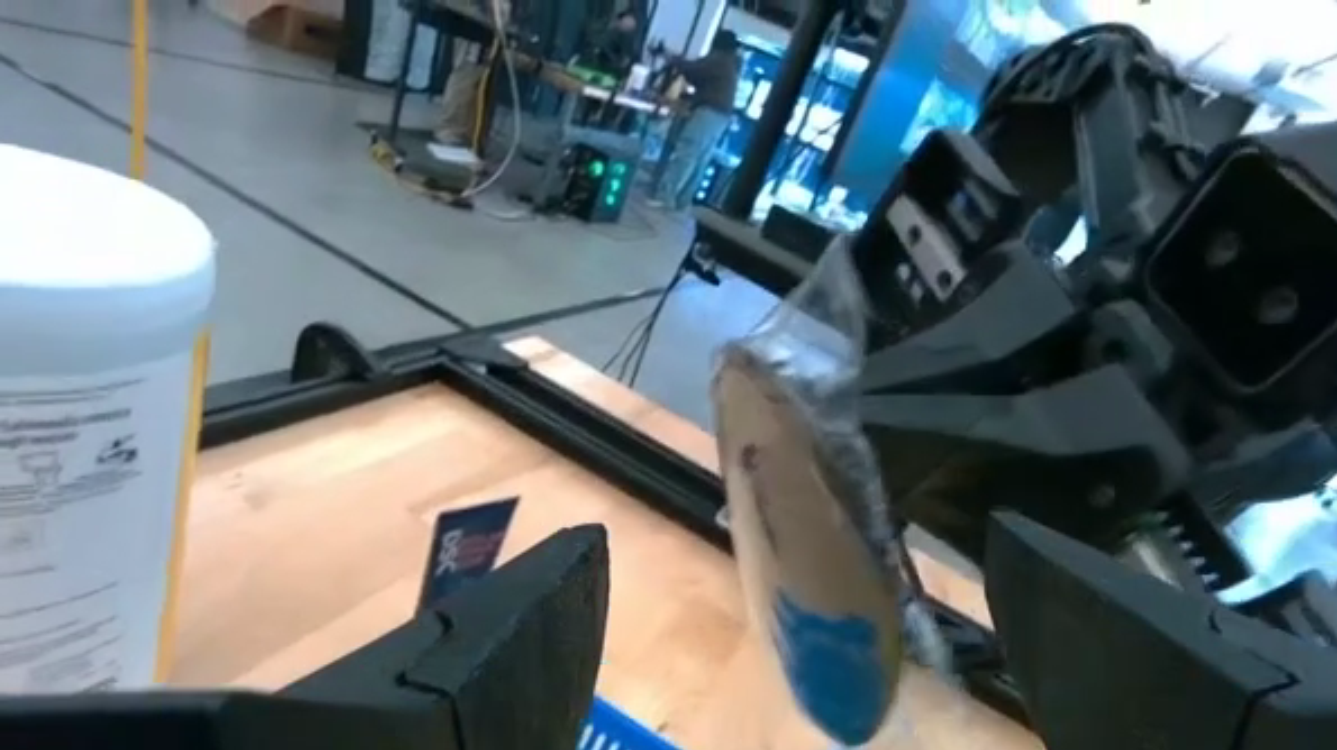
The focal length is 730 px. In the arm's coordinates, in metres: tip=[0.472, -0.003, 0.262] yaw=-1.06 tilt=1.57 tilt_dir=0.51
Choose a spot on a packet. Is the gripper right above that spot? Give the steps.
Packet: pixel (821, 542)
Going straight down, the gripper lands: below the image
Offset right in the image ≈ 0.010 m
Offset up in the image ≈ 0.016 m
Image right, in the arm's axes = (cos(yaw), sin(yaw)) = (cos(-1.06), sin(-1.06)) = (0.489, -0.872)
Image up, in the arm's axes = (-sin(yaw), cos(yaw)) = (0.872, 0.489)
Move = offset right * image right + offset up * image up = 0.010 * (0.489, -0.872) + 0.016 * (0.872, 0.489) = (0.019, -0.001) m
New position = tip + move = (0.472, -0.003) + (0.019, -0.001) = (0.491, -0.004) m
Length of the move = sqrt(0.019^2 + (-0.001)^2) = 0.019 m
Lined up (within 0.02 m)? 0.019 < 0.02, so yes
